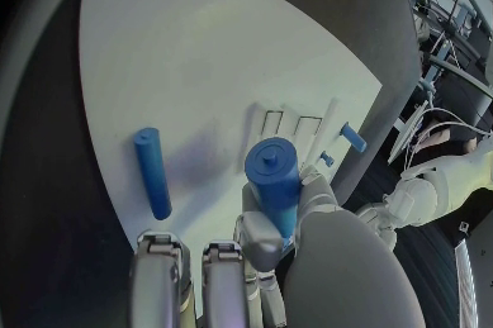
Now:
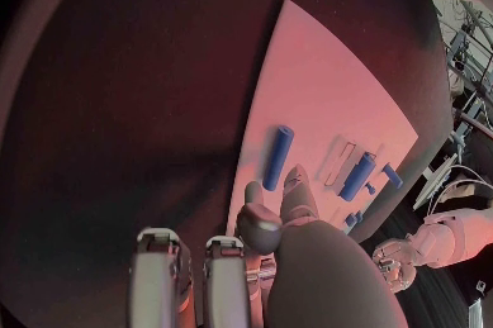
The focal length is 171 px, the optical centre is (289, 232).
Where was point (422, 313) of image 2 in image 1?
[409, 265]
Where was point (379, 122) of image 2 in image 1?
[321, 72]
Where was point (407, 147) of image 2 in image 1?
[370, 100]
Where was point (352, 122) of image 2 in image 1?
[274, 81]
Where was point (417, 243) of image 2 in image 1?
[394, 207]
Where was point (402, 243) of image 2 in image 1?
[378, 208]
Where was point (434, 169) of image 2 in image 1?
[405, 119]
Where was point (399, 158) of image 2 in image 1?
[363, 115]
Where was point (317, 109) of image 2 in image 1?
[199, 82]
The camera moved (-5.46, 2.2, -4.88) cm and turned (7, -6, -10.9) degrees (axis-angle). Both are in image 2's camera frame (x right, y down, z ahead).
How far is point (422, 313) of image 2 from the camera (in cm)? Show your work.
In image 1: (409, 265)
Lens distortion: too large to triangulate
Depth ≈ 121.1 cm
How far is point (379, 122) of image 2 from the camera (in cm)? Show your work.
In image 1: (321, 72)
Lens distortion: too large to triangulate
Depth ≈ 19.1 cm
